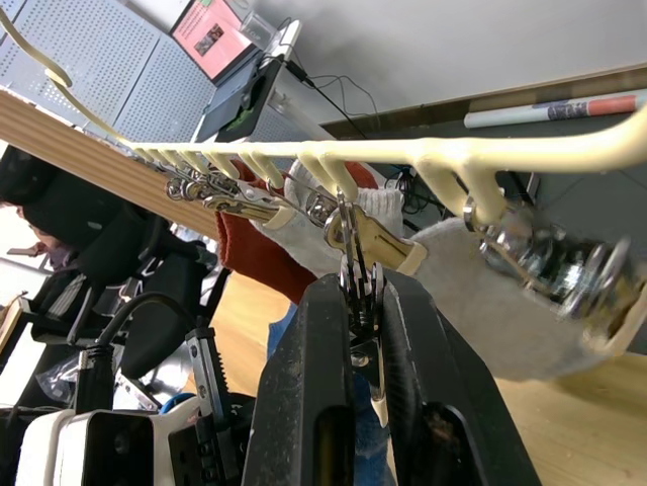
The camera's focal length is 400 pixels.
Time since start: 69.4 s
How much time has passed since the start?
69.4 s
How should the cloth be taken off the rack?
Open its clip first, then pull gently.
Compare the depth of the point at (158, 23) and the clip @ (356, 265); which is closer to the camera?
The clip @ (356, 265)
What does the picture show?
A black two-fingered gripper reaches toward metal clips hanging from a cream-coloured rack, with cloths, a laptop and a cluttered workspace behind.
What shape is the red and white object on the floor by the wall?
It is long and thin, like a tube.
